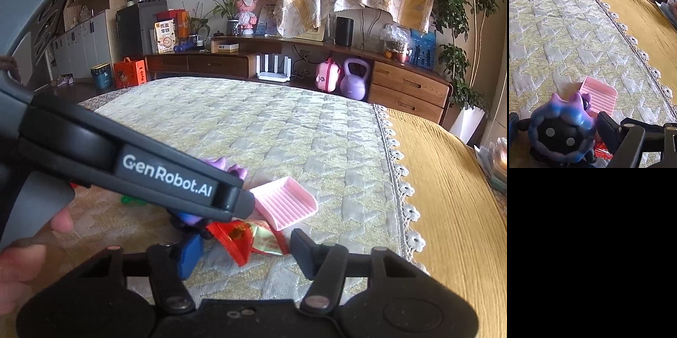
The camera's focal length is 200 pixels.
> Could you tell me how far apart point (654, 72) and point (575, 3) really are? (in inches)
7.1 inches
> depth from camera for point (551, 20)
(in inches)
10.6 inches
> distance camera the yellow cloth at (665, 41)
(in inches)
14.4 inches
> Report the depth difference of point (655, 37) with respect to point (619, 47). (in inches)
2.9 inches
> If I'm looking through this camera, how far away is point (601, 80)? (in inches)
9.1 inches
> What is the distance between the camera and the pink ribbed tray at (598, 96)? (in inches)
8.2 inches
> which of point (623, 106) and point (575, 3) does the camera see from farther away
Point (575, 3)
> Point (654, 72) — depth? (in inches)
11.1 inches
